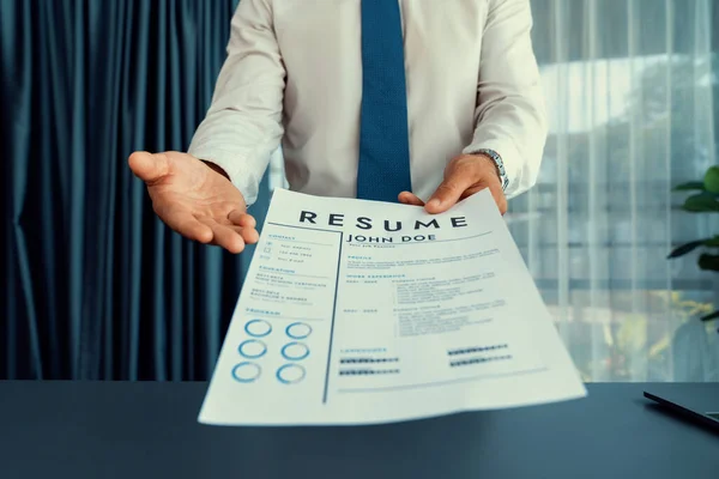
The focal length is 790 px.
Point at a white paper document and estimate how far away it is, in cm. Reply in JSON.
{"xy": [386, 319], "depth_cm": 53.1}
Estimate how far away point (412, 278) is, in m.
0.57
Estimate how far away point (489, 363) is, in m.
0.49
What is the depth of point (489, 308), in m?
0.53
